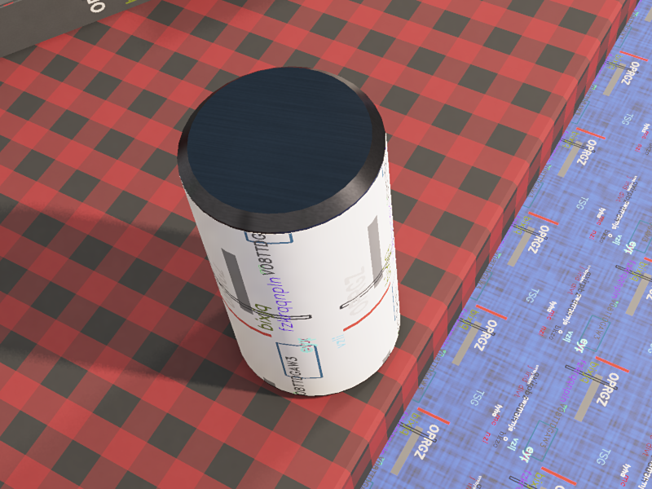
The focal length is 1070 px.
Question: How far is the surface at column 632, row 483 from where the picture was taken in inches? Digits only.
Answer: 47

Question: The surface at column 268, row 143 — depth in inches? Digits only.
Answer: 13

Question: What's the distance to the surface at column 400, row 225 from the camera position in inches? Digits only.
Answer: 18

Question: what is distance of the can at column 297, row 224 to the camera
Answer in inches. Digits only.
Answer: 12

Question: What's the z-distance of the surface at column 281, row 212 from the camera in inches? Digits only.
Answer: 12

Question: ok so the surface at column 195, row 256 and the surface at column 408, row 425, which one is further away from the camera in this shot
Answer: surface at column 408, row 425

Question: What's the range from the camera to the surface at column 1, row 167 in inches? Digits only.
Answer: 20

Question: dist the surface at column 408, row 425 to the can at column 297, row 224 in inches? Digits only.
Answer: 38

